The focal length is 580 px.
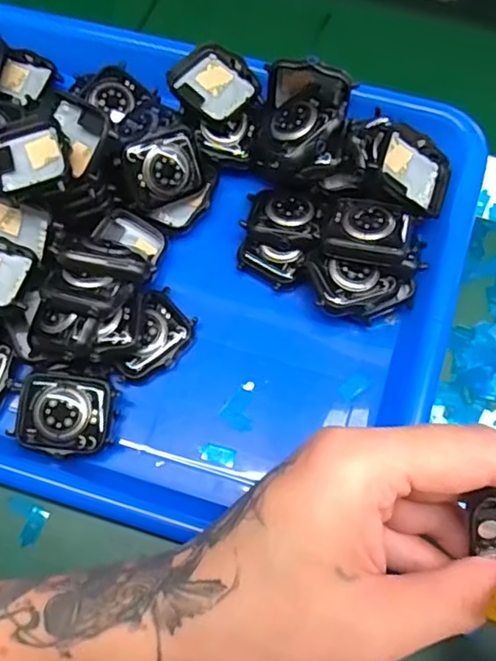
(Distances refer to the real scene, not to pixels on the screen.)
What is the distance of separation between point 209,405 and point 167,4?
0.282 meters

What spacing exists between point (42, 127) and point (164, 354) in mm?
130

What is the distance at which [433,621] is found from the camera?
0.167 meters

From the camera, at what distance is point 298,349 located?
0.294m

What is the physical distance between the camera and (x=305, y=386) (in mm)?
287

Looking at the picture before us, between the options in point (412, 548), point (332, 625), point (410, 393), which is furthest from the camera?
point (410, 393)

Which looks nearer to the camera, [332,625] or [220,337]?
[332,625]

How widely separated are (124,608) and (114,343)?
0.426ft

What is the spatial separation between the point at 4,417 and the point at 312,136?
0.205 metres

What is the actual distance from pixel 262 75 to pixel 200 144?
0.155ft

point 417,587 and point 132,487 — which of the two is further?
point 132,487

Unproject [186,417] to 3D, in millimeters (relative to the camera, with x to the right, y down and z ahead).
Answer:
(-30, 43, 286)

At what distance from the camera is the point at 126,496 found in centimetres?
27.4

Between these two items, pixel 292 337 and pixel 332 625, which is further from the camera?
pixel 292 337

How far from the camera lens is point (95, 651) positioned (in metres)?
0.174

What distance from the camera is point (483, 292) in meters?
0.306

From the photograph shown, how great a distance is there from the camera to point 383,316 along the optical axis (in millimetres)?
295

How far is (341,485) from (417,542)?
0.068m

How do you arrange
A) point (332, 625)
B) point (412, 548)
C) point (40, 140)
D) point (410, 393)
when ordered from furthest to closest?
point (40, 140), point (410, 393), point (412, 548), point (332, 625)

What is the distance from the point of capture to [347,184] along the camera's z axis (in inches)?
12.13

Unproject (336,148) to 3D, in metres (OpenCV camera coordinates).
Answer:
(0.045, -0.091, 0.299)

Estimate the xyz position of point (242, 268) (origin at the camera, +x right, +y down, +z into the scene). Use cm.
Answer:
(-0.3, -3.2, 30.5)

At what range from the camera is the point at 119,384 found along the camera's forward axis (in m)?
0.291
